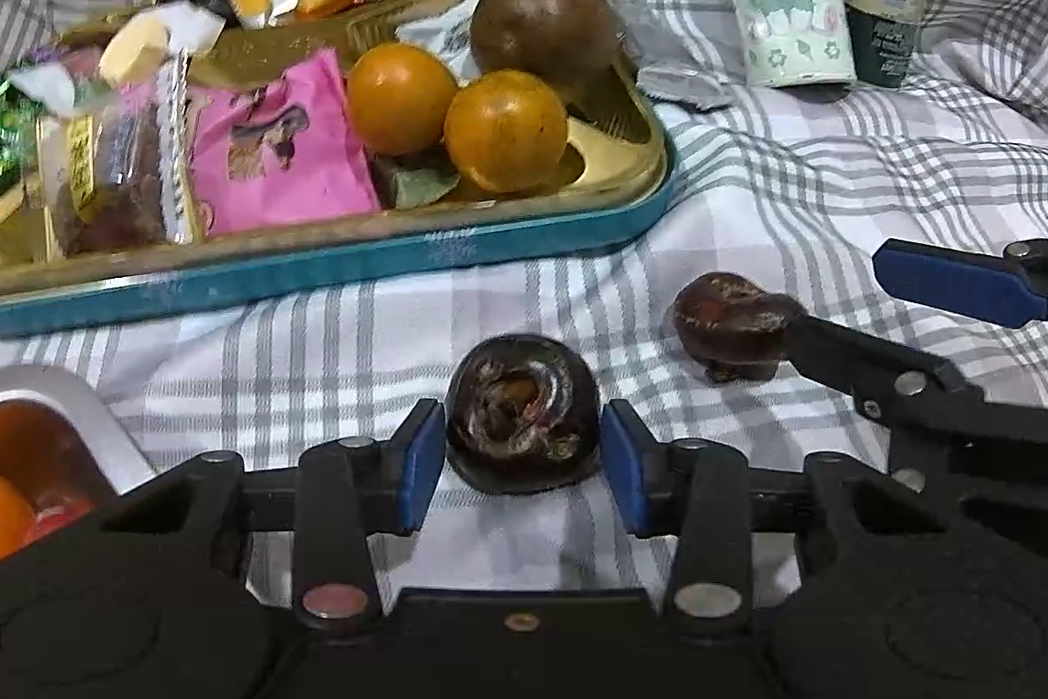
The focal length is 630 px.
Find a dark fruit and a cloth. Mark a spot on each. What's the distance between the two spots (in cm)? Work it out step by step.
Dark fruit: pixel (522, 425), depth: about 14.6 cm
Cloth: pixel (814, 189), depth: about 25.6 cm
Offset across the image: about 14.7 cm
Depth offset = 25.6 - 14.6 = 11.0 cm
Total distance = sqrt(offset across the image^2 + depth offset^2) = sqrt(14.7^2 + 11.0^2) = 18.4 cm
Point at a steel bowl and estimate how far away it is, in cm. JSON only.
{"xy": [44, 402], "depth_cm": 13.6}
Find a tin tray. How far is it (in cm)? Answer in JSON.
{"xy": [315, 274], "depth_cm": 19.9}
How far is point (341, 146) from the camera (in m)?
0.209
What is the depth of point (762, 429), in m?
0.184
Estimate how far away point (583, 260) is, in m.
0.224
